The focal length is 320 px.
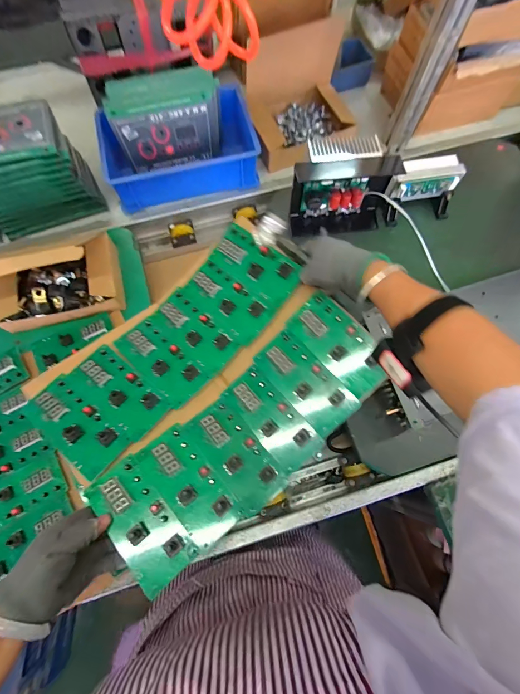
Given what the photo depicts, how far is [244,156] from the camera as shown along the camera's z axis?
0.634 metres

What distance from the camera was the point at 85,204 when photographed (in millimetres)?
620

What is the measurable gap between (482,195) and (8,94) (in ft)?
3.833

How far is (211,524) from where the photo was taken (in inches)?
14.51

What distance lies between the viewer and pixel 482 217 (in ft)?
2.428

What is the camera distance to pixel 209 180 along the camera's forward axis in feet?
2.185

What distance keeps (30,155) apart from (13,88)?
501mm

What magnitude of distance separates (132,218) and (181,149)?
177 mm

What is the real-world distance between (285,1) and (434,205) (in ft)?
1.668

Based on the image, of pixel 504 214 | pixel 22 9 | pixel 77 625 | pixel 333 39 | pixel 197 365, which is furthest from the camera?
pixel 77 625

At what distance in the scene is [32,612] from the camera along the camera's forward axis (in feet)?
0.947

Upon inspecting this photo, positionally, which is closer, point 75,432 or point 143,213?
point 75,432

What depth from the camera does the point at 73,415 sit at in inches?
15.73

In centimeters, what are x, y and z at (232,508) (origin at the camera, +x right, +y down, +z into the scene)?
(-3.1, 18.8, 37.4)

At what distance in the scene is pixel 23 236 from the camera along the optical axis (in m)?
0.651

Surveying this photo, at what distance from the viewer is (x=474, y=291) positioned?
61.4cm

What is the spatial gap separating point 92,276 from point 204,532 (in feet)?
1.491

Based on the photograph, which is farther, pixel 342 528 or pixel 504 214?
pixel 342 528

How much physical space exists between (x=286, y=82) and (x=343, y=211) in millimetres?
298

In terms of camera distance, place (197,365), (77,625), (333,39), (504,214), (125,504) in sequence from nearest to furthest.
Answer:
(125,504)
(197,365)
(333,39)
(504,214)
(77,625)

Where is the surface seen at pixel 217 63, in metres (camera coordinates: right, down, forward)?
(-0.045, -0.301, 0.341)

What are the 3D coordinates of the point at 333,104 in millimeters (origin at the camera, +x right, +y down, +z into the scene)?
(159, -526, 698)
